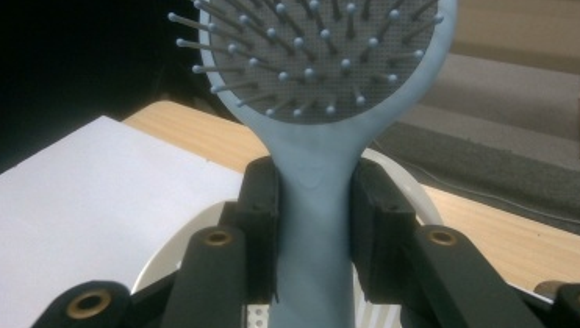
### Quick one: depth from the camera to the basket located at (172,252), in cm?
18.3 cm

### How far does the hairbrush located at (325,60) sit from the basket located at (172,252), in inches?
5.6 in

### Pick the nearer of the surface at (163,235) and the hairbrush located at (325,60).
the hairbrush located at (325,60)

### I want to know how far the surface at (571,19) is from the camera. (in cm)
115.3 cm

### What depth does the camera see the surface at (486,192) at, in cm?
137.0 cm

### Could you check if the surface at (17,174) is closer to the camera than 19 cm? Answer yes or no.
no

